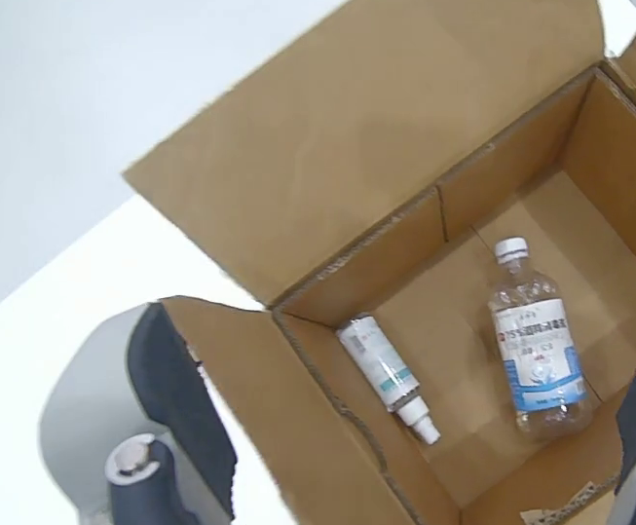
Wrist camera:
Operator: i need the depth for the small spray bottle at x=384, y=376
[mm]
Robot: 421 mm.
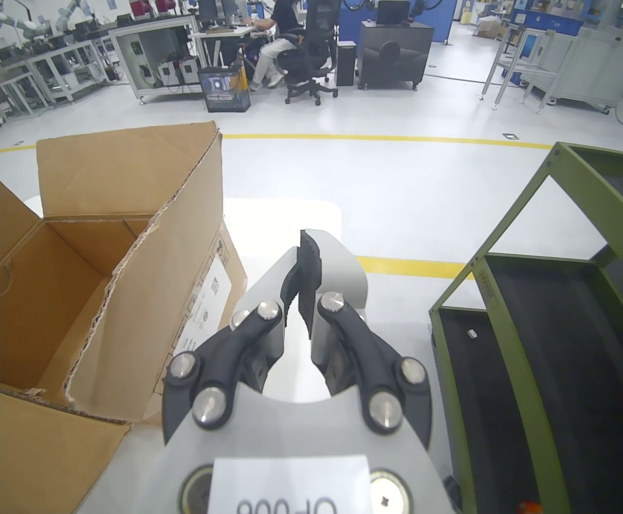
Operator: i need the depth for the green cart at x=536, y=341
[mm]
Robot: 481 mm.
